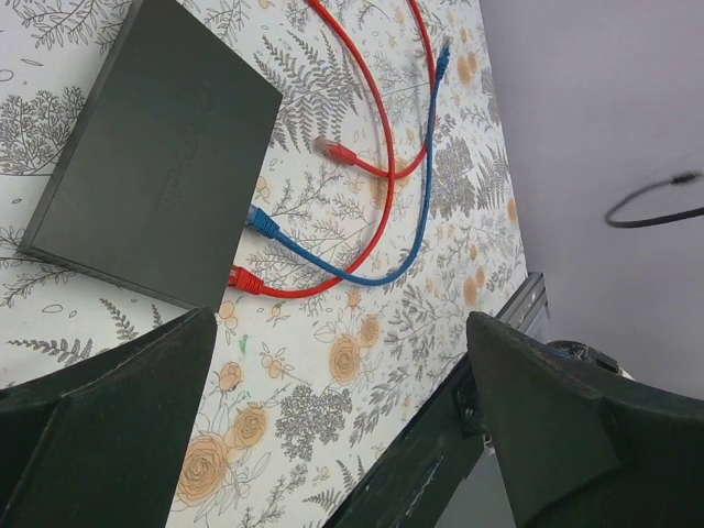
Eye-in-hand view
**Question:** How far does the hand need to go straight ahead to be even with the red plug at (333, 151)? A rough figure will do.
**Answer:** 9 inches.

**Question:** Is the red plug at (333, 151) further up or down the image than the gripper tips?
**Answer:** Up.

